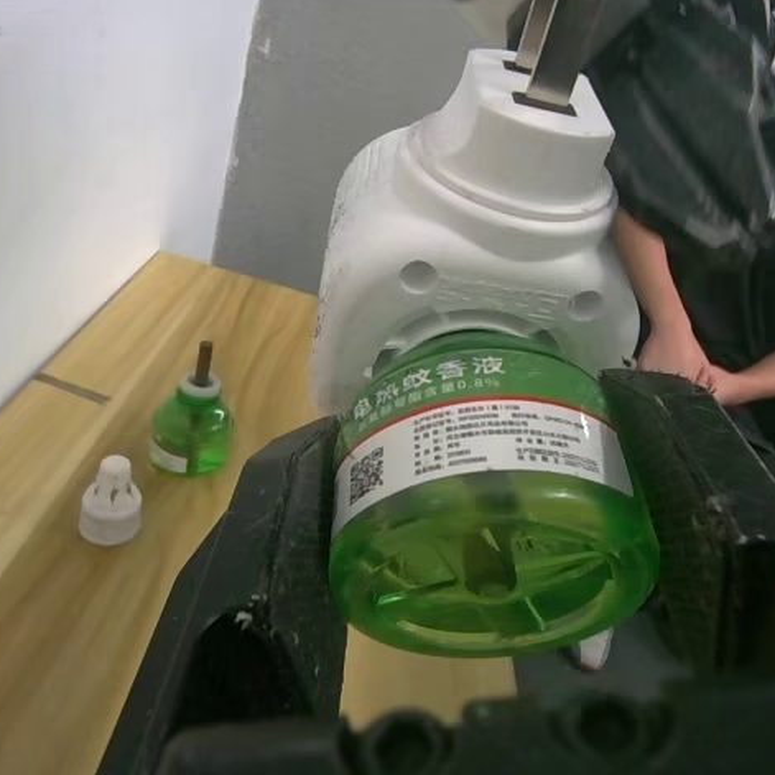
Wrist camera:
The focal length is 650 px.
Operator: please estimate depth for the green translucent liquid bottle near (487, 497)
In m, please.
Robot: About 0.071 m.
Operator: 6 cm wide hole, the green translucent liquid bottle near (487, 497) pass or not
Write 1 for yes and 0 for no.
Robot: 1
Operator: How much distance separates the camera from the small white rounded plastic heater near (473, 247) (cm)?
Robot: About 9.3 cm.
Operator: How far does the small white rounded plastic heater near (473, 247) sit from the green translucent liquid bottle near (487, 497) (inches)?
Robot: About 1.5 in.
